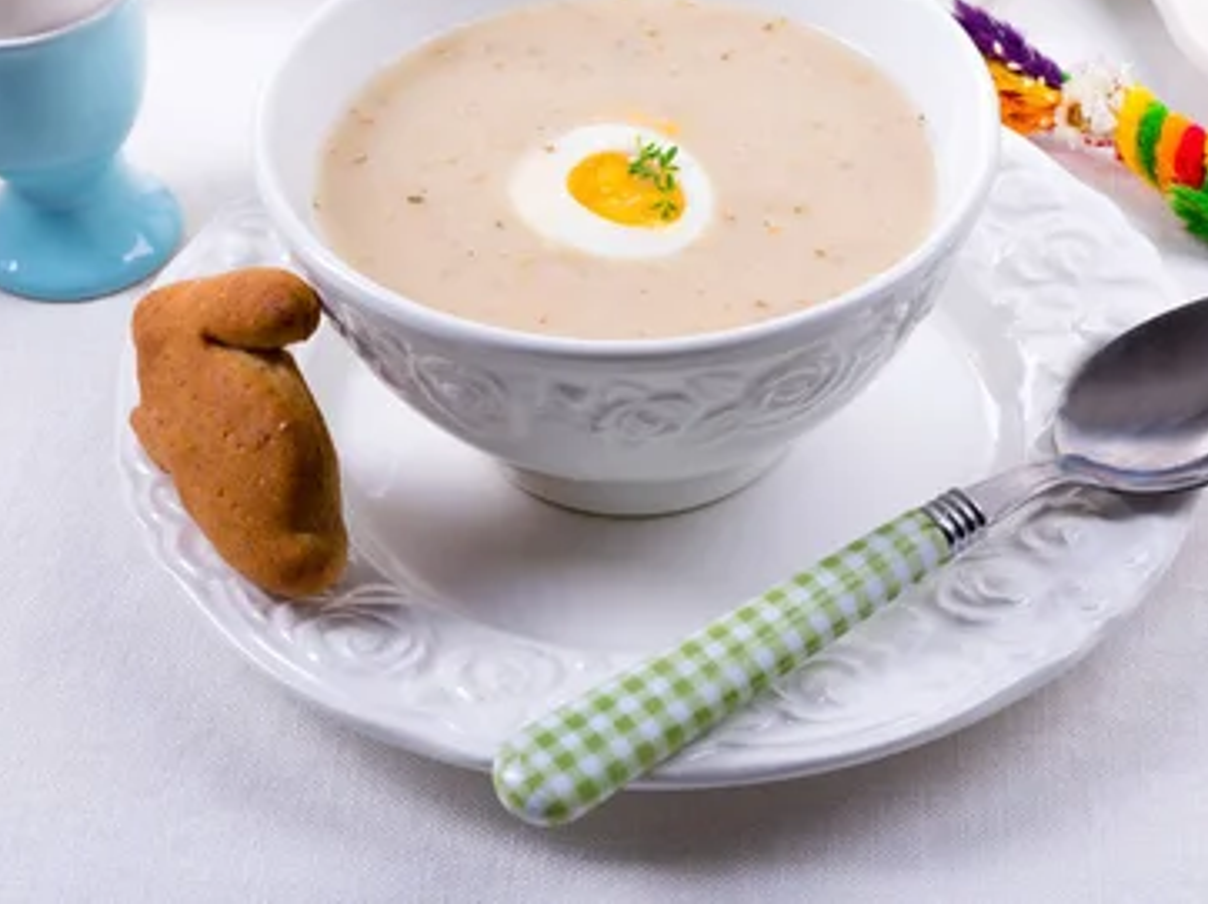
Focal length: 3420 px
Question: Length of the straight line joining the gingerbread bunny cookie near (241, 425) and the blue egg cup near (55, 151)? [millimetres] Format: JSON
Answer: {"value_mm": 113}

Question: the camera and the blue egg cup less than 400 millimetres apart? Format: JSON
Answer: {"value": false}

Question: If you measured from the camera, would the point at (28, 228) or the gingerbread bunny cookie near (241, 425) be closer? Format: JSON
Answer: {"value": "gingerbread bunny cookie near (241, 425)"}

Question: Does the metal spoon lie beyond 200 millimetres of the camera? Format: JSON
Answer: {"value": true}

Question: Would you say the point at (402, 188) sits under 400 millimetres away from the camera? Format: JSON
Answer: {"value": false}

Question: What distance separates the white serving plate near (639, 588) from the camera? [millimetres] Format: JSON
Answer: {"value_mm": 605}

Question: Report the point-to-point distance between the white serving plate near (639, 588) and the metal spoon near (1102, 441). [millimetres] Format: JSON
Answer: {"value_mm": 89}

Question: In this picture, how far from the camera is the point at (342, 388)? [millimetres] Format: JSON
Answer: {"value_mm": 653}

